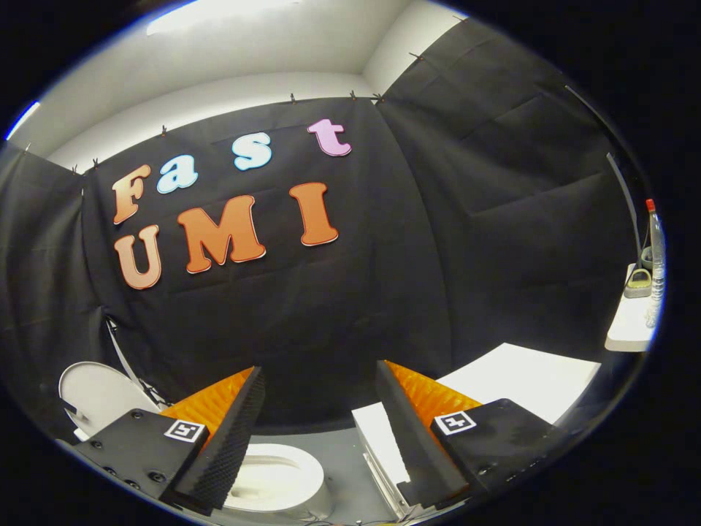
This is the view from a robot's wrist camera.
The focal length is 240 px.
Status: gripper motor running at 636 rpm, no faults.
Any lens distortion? Yes, strong fisheye distortion
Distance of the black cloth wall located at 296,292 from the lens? Approximately 95.6cm
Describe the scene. A fisheye view looks past two black and orange gripper fingers toward black cloth hung around a room with pale upper walls. Colourful letters on the cloth spell "Fast UMI". Below are a white toilet-like object and white surfaces, with a clear, red-capped bottle at the right edge.
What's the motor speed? The gripper motor is running at 636 rpm.
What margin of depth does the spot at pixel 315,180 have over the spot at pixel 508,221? Approximately 27.0cm
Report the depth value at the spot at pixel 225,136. Approximately 95.5cm
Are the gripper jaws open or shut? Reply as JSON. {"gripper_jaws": "open"}
